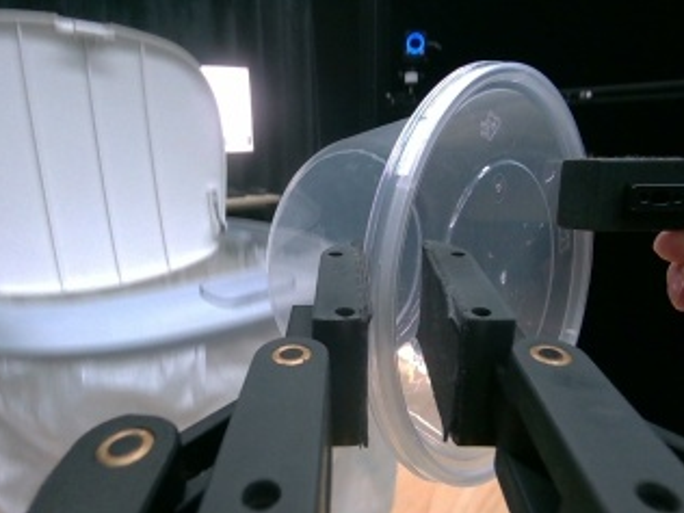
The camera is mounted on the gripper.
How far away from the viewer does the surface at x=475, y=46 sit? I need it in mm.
Around 1374 mm.
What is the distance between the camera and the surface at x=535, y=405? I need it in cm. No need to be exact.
Around 6 cm.
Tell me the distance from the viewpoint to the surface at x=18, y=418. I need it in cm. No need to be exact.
Around 16 cm.
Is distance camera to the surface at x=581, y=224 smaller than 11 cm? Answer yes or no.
No.
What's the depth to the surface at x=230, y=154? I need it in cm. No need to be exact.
Around 224 cm.
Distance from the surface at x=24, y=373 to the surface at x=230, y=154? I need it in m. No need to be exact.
Around 2.20 m.
